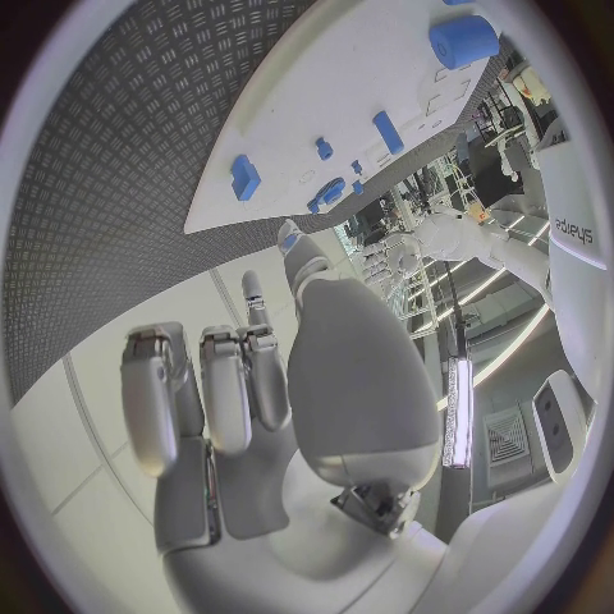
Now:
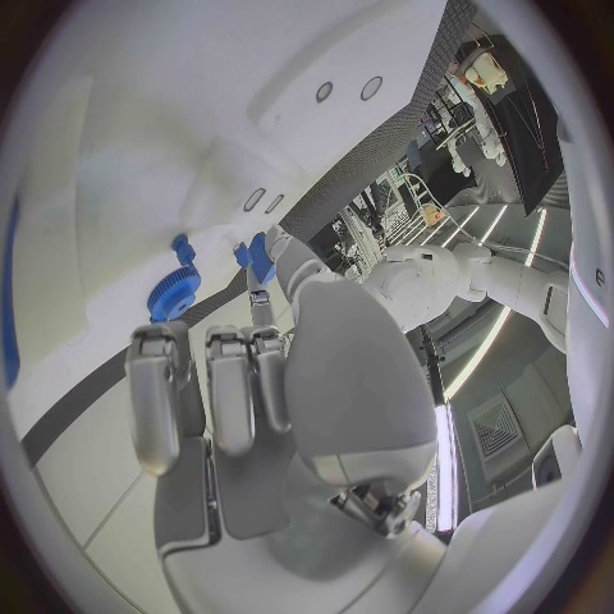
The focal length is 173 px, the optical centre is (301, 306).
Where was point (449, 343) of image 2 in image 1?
[476, 346]
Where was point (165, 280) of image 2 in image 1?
[335, 179]
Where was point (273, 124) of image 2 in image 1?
[403, 132]
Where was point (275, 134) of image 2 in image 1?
[401, 135]
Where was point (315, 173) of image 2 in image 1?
[402, 153]
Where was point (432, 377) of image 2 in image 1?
[458, 337]
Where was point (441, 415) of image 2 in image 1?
[463, 367]
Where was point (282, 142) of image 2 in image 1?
[401, 138]
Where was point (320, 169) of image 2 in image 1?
[405, 151]
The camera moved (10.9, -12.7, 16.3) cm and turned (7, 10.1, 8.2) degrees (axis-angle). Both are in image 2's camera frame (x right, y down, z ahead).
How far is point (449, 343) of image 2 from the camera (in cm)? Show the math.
Match in image 1: (476, 346)
Lens distortion: too large to triangulate
Depth ≈ 251.2 cm
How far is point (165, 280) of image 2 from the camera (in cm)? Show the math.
Match in image 1: (335, 179)
Lens distortion: too large to triangulate
Depth ≈ 12.6 cm
